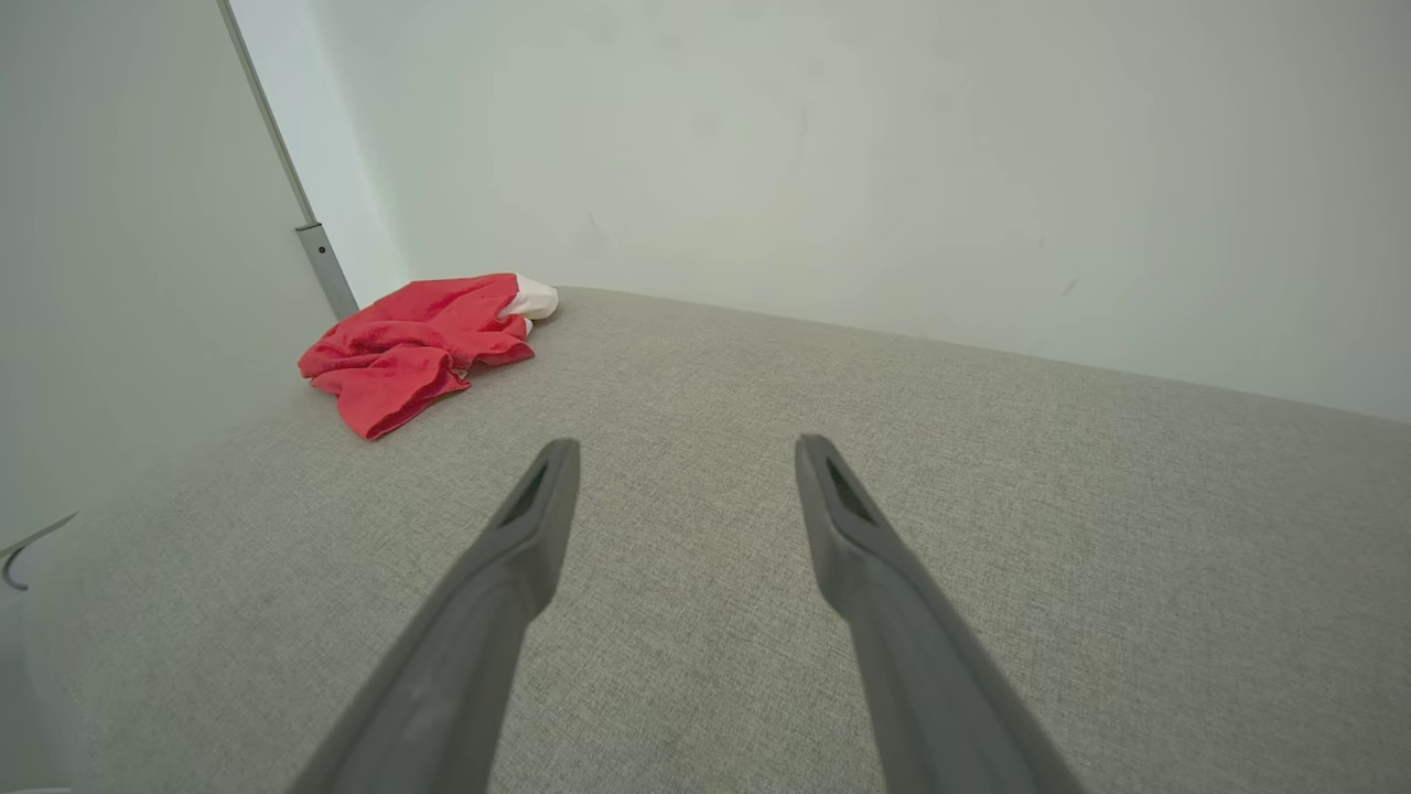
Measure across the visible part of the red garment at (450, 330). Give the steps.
Actual size ≈ 14.9 cm
Endpoints: (332, 393), (515, 296)
Size in pixels = √((515 - 332)² + (393 - 296)²) = 207 px
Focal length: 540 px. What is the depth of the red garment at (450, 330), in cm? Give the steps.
Depth = focal length × actual size / size in pixels = 540 × 14.9 / 207 = 38.9 cm
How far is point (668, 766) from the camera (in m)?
0.166
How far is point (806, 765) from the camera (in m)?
0.160
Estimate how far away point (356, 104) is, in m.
0.920
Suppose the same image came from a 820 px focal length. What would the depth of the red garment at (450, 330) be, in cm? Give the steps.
Depth = focal length × actual size / size in pixels = 820 × 14.9 / 207 = 59.0 cm
